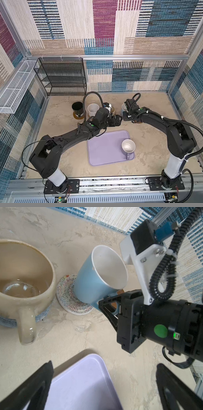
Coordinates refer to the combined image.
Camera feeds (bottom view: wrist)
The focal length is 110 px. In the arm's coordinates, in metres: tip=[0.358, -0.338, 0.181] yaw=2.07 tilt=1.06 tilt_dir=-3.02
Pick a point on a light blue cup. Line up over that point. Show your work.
Light blue cup: at (94, 280)
Spot straight below the gripper: (54, 370)
Offset right in the picture ≈ 0.011 m
Offset up in the picture ≈ 0.120 m
Picture right, in the arm's axes = (cos(yaw), sin(yaw)) = (cos(2.07), sin(2.07)) = (-0.479, 0.878)
Picture up, in the arm's axes = (-sin(yaw), cos(yaw)) = (-0.878, -0.479)
Move = offset right · picture right + offset up · picture up = 0.011 · (-0.479, 0.878) + 0.120 · (-0.878, -0.479) = (-0.111, -0.048) m
Goal = tip + move = (0.358, -0.338) + (-0.111, -0.048) = (0.247, -0.386) m
Distance to move = √((-0.111)² + (-0.048)²) = 0.121 m
Lined up to begin with (within 0.02 m)? 0.121 ≥ 0.02, so no
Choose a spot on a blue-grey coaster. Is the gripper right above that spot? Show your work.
Blue-grey coaster: at (0, 320)
Spot straight below the gripper: (54, 370)
Offset right in the picture ≈ -0.100 m
Offset up in the picture ≈ 0.068 m
Picture right, in the arm's axes = (cos(yaw), sin(yaw)) = (cos(2.07), sin(2.07)) = (-0.479, 0.878)
Picture up, in the arm's axes = (-sin(yaw), cos(yaw)) = (-0.878, -0.479)
Move = offset right · picture right + offset up · picture up = -0.100 · (-0.479, 0.878) + 0.068 · (-0.878, -0.479) = (-0.012, -0.120) m
Goal = tip + move = (0.358, -0.338) + (-0.012, -0.120) = (0.346, -0.458) m
Distance to move = √((-0.012)² + (-0.120)²) = 0.121 m
Lined up (within 0.02 m)? 0.121 ≥ 0.02, so no
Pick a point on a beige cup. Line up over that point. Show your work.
Beige cup: at (13, 276)
Spot straight below the gripper: (54, 370)
Offset right in the picture ≈ -0.103 m
Offset up in the picture ≈ 0.137 m
Picture right, in the arm's axes = (cos(yaw), sin(yaw)) = (cos(2.07), sin(2.07)) = (-0.479, 0.878)
Picture up, in the arm's axes = (-sin(yaw), cos(yaw)) = (-0.878, -0.479)
Move = offset right · picture right + offset up · picture up = -0.103 · (-0.479, 0.878) + 0.137 · (-0.878, -0.479) = (-0.071, -0.156) m
Goal = tip + move = (0.358, -0.338) + (-0.071, -0.156) = (0.287, -0.494) m
Distance to move = √((-0.071)² + (-0.156)²) = 0.171 m
Lined up to begin with (within 0.02 m)? 0.171 ≥ 0.02, so no
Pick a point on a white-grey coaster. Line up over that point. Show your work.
White-grey coaster: at (69, 302)
Spot straight below the gripper: (54, 370)
Offset right in the picture ≈ 0.005 m
Offset up in the picture ≈ 0.133 m
Picture right, in the arm's axes = (cos(yaw), sin(yaw)) = (cos(2.07), sin(2.07)) = (-0.479, 0.878)
Picture up, in the arm's axes = (-sin(yaw), cos(yaw)) = (-0.878, -0.479)
Move = offset right · picture right + offset up · picture up = 0.005 · (-0.479, 0.878) + 0.133 · (-0.878, -0.479) = (-0.119, -0.059) m
Goal = tip + move = (0.358, -0.338) + (-0.119, -0.059) = (0.239, -0.397) m
Distance to move = √((-0.119)² + (-0.059)²) = 0.133 m
Lined up to begin with (within 0.02 m)? 0.133 ≥ 0.02, so no
